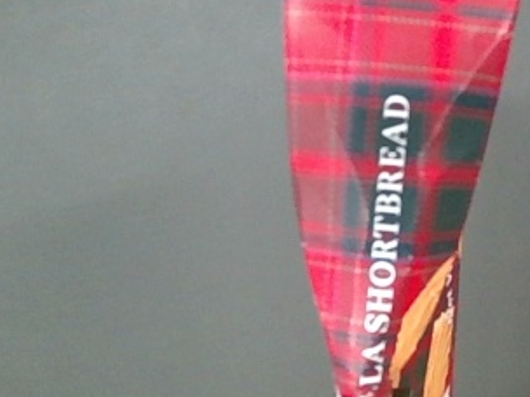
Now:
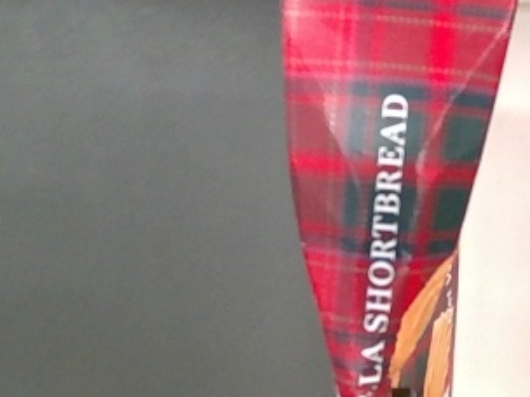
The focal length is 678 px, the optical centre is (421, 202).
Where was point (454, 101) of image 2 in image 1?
moved
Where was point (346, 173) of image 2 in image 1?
moved
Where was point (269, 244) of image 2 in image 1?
[520, 56]
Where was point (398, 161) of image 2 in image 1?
moved
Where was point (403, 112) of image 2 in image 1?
moved
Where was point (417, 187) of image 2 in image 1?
moved
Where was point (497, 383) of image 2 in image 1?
out of view
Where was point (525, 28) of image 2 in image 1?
out of view
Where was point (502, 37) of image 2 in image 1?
moved
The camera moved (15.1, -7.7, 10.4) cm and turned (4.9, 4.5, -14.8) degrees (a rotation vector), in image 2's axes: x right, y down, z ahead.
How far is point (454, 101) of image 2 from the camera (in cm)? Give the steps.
Same point in image 1: it moved, so can't triangulate
Estimated depth ~ 11.4 cm
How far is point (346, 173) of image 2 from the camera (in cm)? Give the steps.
Same point in image 1: it moved, so can't triangulate
Estimated depth ~ 11.6 cm
